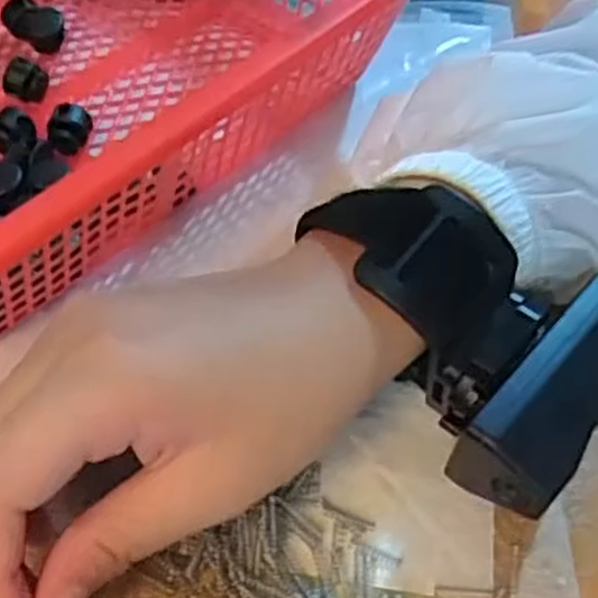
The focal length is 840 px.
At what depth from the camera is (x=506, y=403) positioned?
24.0 cm

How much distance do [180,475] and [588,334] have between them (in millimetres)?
125

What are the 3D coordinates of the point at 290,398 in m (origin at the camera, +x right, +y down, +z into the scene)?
(-0.003, 0.025, 0.211)

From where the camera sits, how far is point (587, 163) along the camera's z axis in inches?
10.41

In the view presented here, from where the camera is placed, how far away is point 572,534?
0.258 metres

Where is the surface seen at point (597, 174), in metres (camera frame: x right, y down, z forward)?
(0.084, -0.035, 0.266)

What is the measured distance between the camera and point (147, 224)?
30.9cm

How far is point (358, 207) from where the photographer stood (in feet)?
0.841

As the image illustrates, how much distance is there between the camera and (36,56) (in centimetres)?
37.1

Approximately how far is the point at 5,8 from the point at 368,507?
10.70 inches

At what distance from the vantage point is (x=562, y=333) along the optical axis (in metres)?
0.252

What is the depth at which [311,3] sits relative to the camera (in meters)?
0.388

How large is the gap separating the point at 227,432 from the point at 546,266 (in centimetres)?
12.0

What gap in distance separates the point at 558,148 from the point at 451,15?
0.540ft

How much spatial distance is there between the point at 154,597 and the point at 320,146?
0.197m

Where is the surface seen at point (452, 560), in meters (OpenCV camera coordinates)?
(0.043, 0.077, 0.249)

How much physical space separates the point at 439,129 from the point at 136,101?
139 mm

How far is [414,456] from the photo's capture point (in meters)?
0.269
